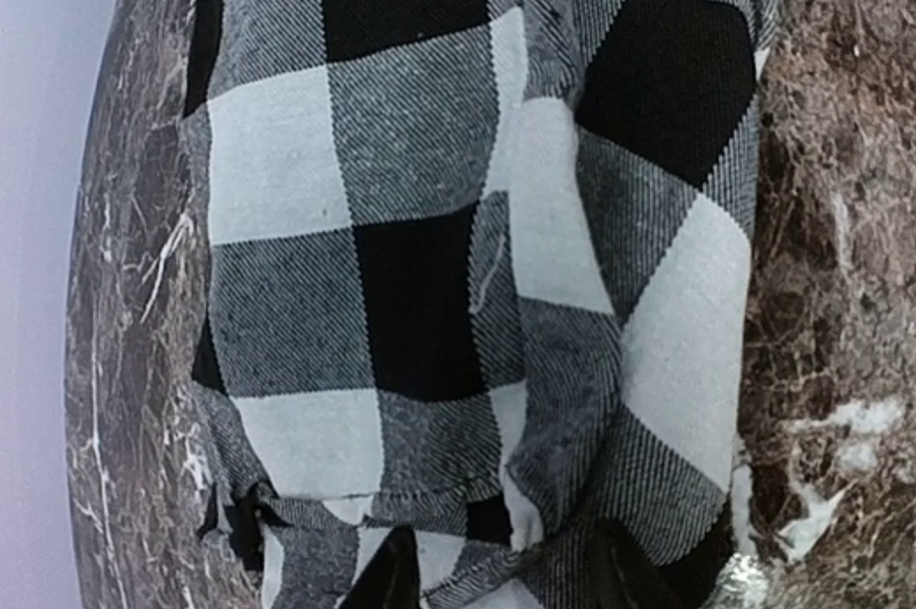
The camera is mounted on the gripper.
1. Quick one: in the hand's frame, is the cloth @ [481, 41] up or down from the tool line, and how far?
7.4 cm up
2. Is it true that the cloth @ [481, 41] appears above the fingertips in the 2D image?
yes
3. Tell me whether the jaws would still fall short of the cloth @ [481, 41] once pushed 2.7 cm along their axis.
yes
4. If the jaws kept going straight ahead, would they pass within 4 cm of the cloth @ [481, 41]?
no
